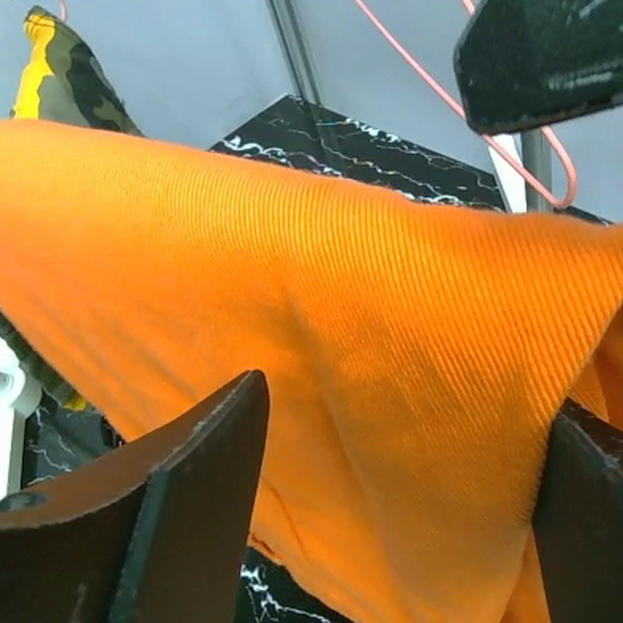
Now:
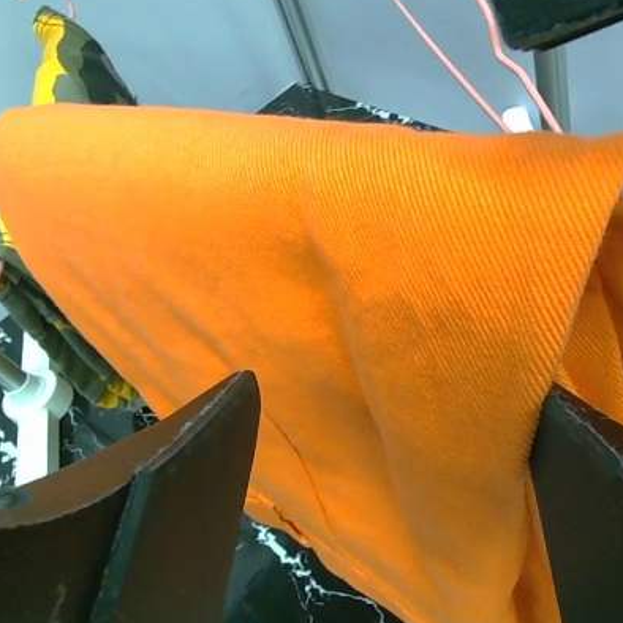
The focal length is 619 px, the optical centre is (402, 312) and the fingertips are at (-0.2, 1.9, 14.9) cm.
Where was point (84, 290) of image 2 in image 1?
[47, 320]
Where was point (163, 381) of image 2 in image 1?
[133, 412]
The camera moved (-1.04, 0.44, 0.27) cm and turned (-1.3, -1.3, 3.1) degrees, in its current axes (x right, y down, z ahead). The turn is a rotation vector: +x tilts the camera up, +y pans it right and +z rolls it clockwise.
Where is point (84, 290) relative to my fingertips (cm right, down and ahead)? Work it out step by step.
Same point in image 1: (47, 320)
Lens distortion: too large to triangulate
Depth ≈ 22.5 cm
Right of the camera = (x - centre x) × depth / focal length = (84 - 402) × 22.5 / 619 = -11.6 cm
Down from the camera = (y - centre y) × depth / focal length = (290 - 312) × 22.5 / 619 = -0.8 cm
Offset = (right, down, depth) - fingertips = (-11.6, -0.8, 22.5) - (-0.2, 1.9, 14.9) = (-11.4, -2.7, 7.6) cm
Between the fingers? no
